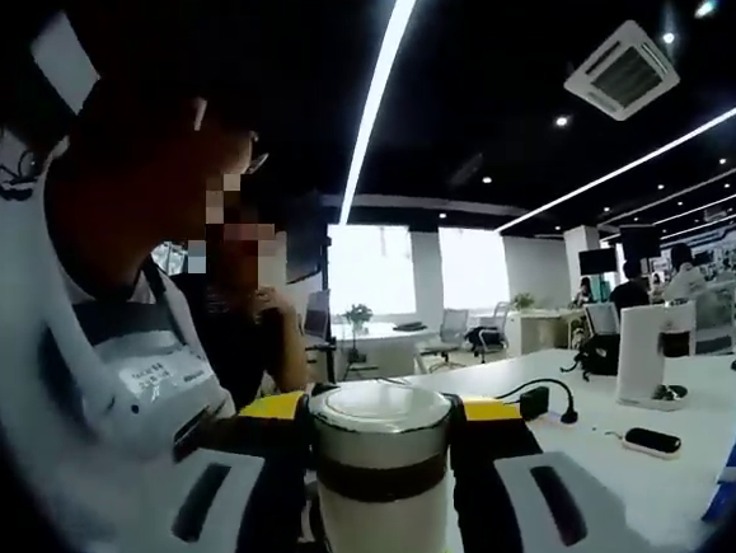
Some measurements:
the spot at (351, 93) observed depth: 220 cm
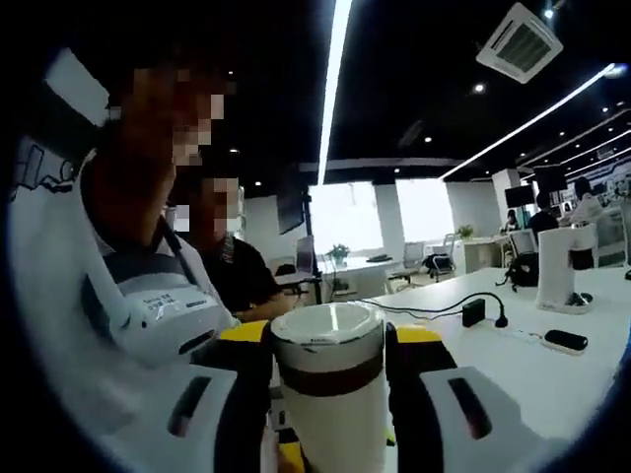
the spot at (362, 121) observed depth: 311 cm
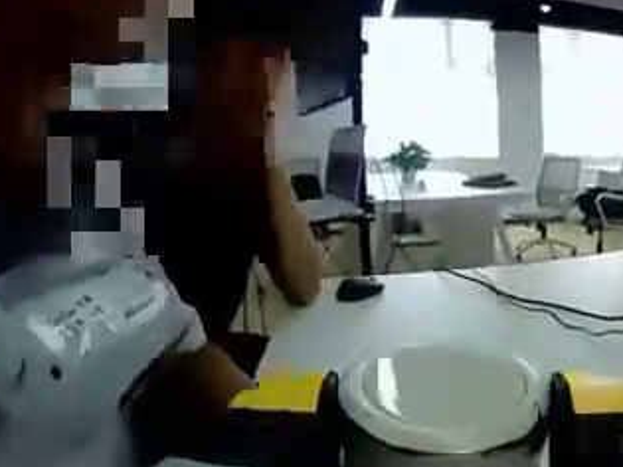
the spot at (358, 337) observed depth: 63 cm
